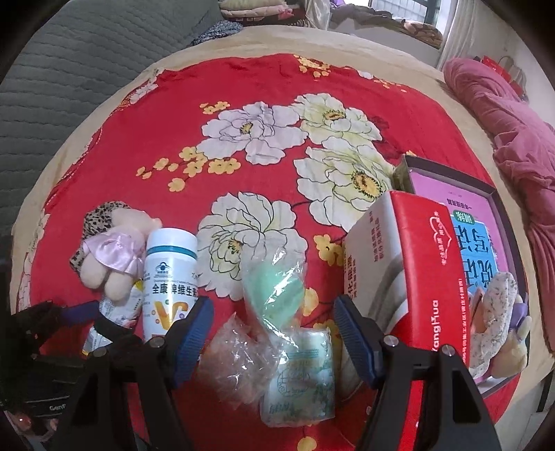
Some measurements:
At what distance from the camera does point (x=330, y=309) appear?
170 mm from the camera.

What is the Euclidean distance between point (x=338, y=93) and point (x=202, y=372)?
I'd say 475 mm.

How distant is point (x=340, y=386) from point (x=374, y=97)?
497 mm

